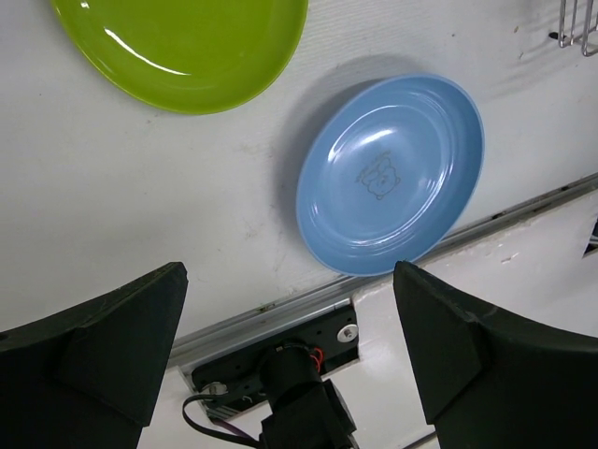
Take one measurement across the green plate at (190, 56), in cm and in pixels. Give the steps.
Physical size: about 12.7 cm
Edges: (86, 57), (291, 57)
Size in pixels = 291 - 86 = 205 px
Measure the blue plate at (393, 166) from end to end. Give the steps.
Physical size: about 19.3 cm
Edges: (312, 252), (468, 96)
Size in pixels = sqrt((468 - 312)^2 + (252 - 96)^2) = 221 px
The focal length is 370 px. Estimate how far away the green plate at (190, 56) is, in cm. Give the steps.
Depth = focal length * physical size / size in pixels = 370 * 12.7 / 205 = 22.9 cm
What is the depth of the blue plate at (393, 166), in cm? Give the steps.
Depth = focal length * physical size / size in pixels = 370 * 19.3 / 221 = 32.3 cm
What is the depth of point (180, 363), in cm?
38.3
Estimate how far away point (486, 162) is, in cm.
39.9
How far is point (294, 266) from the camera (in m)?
0.373
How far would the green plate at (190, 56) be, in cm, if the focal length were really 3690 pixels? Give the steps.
Depth = focal length * physical size / size in pixels = 3690 * 12.7 / 205 = 228.6 cm
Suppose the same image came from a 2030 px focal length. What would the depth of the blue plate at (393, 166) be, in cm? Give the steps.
Depth = focal length * physical size / size in pixels = 2030 * 19.3 / 221 = 177.3 cm
